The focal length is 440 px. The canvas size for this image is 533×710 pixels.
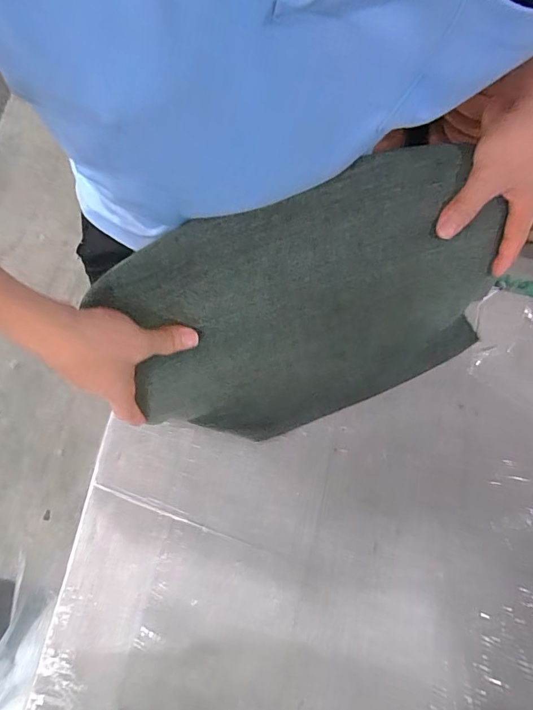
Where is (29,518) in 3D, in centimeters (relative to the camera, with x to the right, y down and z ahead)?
(-65.1, 44.9, 121.9)

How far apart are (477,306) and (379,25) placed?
1.384ft

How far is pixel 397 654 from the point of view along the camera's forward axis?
18.08 inches

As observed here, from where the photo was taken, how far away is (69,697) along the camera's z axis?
18.23 inches

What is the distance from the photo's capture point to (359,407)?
0.522 metres

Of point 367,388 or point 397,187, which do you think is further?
point 367,388

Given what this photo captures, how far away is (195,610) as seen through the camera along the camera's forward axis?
0.477m

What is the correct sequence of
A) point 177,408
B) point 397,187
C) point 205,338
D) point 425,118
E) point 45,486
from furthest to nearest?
1. point 45,486
2. point 177,408
3. point 205,338
4. point 397,187
5. point 425,118

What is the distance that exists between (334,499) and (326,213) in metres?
0.309

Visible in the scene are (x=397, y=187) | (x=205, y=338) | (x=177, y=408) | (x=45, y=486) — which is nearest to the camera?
(x=397, y=187)

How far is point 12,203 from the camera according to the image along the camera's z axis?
4.901 feet

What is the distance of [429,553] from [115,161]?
1.576 ft

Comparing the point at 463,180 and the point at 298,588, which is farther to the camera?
the point at 298,588

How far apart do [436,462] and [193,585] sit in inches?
11.91

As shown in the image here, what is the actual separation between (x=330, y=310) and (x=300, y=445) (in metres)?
0.164

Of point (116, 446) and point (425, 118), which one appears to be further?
point (116, 446)

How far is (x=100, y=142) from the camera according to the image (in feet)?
0.903

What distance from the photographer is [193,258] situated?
1.288 feet

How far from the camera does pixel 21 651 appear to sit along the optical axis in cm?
93.2

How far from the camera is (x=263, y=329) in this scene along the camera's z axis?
45.5 centimetres

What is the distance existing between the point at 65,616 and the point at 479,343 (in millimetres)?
575

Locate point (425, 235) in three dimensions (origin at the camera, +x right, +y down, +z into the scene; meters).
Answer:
(0.155, -0.117, 0.433)

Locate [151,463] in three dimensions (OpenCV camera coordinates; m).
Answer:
(-0.136, 0.128, 0.523)
